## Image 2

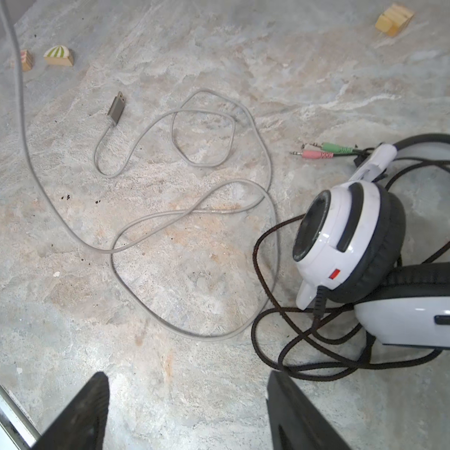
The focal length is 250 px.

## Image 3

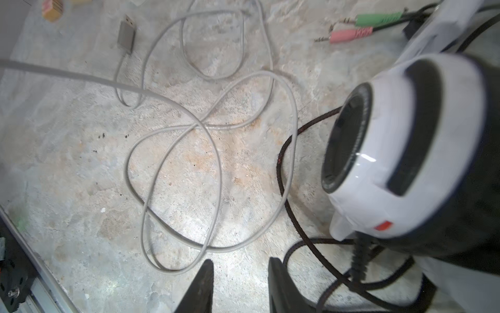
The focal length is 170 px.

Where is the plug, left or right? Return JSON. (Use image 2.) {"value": "left"}
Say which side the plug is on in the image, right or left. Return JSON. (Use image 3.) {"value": "left"}
